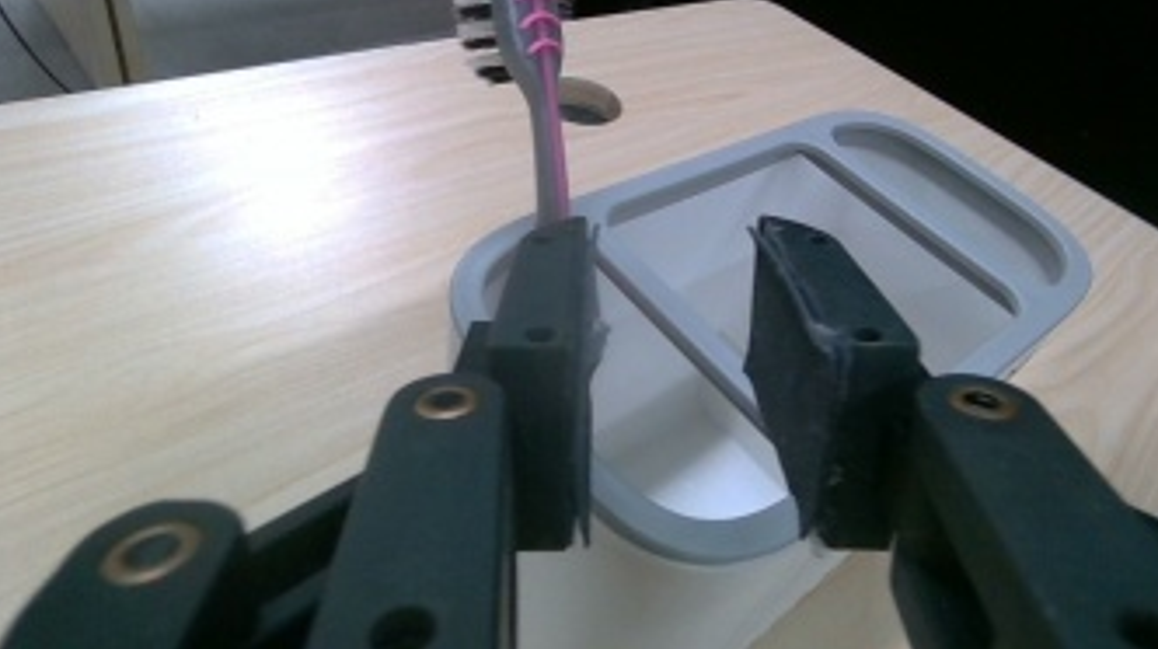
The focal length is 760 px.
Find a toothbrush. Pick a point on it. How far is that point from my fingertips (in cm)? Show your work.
Where the fingertips would meet: at (664, 284), depth ≈ 11.4 cm
Toothbrush: at (510, 29), depth ≈ 12.9 cm
Ahead = object depth - fingertip depth = 12.9 - 11.4 = 1.5 cm
Right of the fingertips ≈ -2.5 cm
Down from the fingertips ≈ -4.2 cm
Total distance = sqrt(ahead^2 + right^2 + down^2) = sqrt(1.5^2 + (-2.5)^2 + (-4.2)^2) = 5.1 cm
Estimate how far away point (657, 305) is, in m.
0.143
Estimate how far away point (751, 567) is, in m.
0.107
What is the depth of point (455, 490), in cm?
5.8
